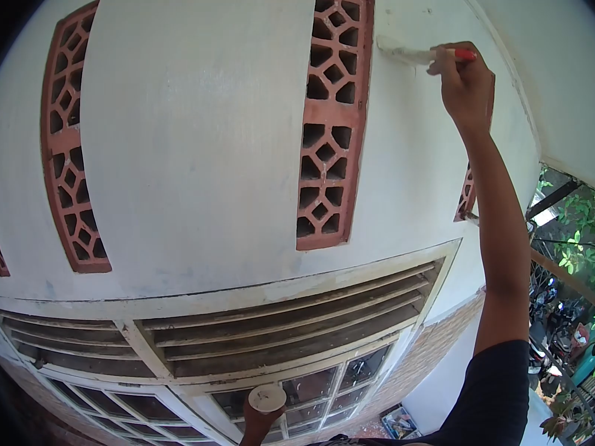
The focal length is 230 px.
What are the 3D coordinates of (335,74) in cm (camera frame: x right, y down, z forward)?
(6.0, -25.2, 32.4)

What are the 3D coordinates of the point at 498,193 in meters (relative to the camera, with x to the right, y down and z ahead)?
(0.256, -0.040, 0.208)

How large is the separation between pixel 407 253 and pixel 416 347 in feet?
2.175

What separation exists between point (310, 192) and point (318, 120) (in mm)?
123

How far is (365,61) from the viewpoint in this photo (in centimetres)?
29.8

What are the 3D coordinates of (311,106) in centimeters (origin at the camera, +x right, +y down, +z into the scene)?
(1.9, -17.9, 32.0)

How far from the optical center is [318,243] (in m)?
0.426

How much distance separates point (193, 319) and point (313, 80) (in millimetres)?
490

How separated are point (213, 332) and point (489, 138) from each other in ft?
2.123

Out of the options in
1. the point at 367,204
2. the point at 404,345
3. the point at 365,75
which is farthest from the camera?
the point at 404,345

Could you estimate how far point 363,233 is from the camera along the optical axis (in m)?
0.430

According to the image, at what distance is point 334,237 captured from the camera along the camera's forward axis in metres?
0.441

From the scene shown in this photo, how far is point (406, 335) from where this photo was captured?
0.758 m

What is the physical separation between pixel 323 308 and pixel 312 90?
0.500 m

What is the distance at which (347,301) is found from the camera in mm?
607

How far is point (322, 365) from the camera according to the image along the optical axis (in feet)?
2.060

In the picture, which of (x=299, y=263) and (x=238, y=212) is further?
(x=299, y=263)

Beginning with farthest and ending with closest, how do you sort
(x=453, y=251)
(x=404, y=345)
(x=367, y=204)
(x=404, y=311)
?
(x=404, y=345), (x=404, y=311), (x=453, y=251), (x=367, y=204)

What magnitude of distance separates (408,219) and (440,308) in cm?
58.5

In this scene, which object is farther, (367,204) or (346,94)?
(367,204)

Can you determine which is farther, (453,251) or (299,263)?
(453,251)

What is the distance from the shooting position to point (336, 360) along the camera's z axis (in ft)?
2.127

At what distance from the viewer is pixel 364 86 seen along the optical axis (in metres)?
0.318
